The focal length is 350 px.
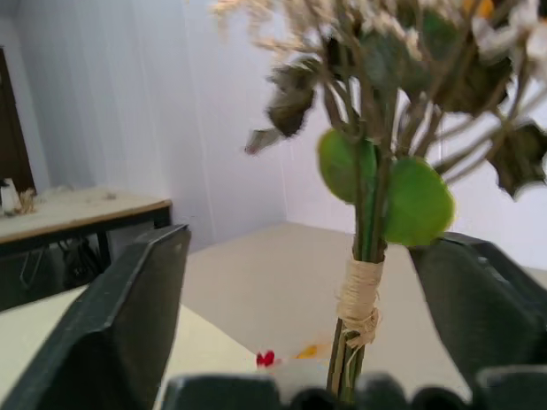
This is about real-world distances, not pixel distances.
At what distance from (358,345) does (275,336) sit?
34.8cm

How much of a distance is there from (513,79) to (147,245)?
0.115 metres

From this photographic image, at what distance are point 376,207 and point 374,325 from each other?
0.126ft

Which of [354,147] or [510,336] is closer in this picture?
[510,336]

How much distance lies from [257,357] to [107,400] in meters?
0.370

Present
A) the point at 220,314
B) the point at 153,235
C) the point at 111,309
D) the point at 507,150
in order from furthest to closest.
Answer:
the point at 220,314 → the point at 507,150 → the point at 153,235 → the point at 111,309

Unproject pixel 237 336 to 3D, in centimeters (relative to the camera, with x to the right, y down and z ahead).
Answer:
(-4.7, 17.2, 45.5)

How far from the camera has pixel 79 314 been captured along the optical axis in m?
0.061

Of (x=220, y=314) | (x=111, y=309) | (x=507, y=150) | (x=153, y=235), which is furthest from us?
(x=220, y=314)

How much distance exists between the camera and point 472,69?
10.0 cm

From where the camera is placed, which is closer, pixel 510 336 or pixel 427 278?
pixel 510 336

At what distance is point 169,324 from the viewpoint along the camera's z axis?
0.278ft

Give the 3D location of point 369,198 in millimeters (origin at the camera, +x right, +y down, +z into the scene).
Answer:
(29, -2, 105)

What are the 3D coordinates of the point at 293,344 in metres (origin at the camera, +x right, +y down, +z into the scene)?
(0.024, 0.169, 0.422)

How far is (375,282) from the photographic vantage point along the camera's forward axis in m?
0.106

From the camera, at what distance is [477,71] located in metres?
0.101

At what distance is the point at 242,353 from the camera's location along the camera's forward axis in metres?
0.414

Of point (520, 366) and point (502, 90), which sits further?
point (502, 90)

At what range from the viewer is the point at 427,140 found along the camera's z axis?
0.108 m

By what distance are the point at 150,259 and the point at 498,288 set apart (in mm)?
71

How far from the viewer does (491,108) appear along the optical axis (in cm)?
10.8

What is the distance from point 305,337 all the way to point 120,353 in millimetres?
404

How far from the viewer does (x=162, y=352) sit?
79 millimetres
